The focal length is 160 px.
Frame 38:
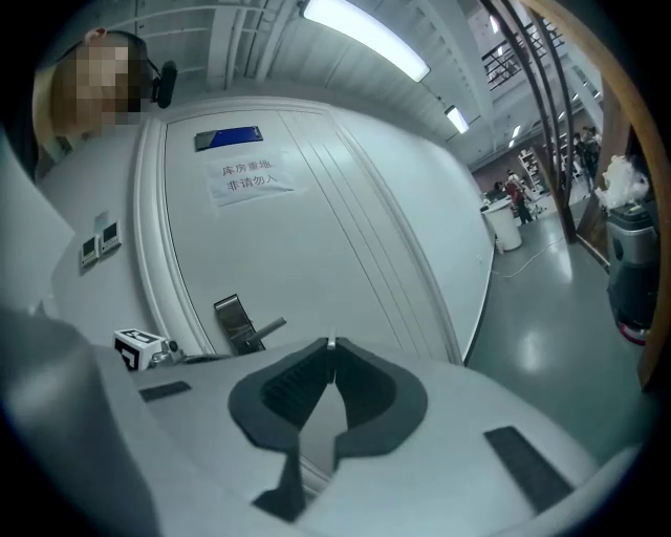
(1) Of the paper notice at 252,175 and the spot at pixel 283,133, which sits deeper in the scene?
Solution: The spot at pixel 283,133
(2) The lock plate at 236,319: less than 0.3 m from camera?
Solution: No
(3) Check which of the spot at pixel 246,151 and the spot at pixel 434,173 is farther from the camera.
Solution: The spot at pixel 434,173
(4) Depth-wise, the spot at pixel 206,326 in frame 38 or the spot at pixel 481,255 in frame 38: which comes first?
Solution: The spot at pixel 206,326 in frame 38
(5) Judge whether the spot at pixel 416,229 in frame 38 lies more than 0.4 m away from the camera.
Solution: Yes
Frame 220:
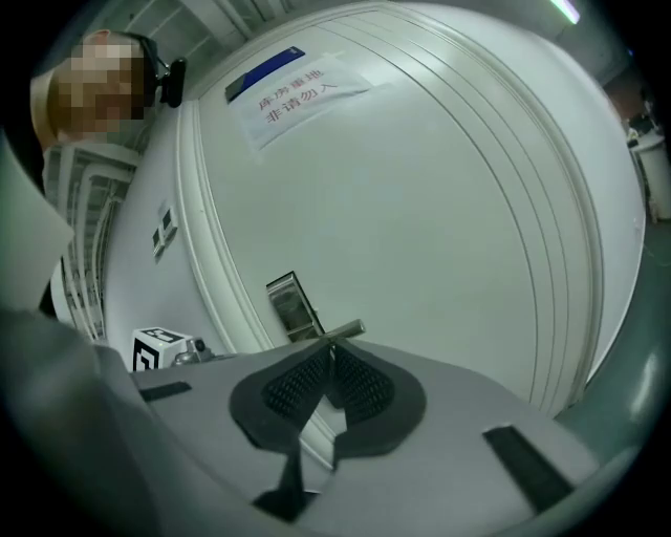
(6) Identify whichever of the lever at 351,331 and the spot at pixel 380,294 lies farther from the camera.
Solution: The spot at pixel 380,294
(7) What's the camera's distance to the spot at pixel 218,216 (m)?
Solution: 0.323 m
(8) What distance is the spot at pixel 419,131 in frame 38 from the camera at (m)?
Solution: 1.793 m
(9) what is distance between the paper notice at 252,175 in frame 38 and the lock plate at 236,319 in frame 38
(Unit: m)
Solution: 0.526 m
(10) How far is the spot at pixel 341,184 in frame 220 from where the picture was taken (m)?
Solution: 0.269 m
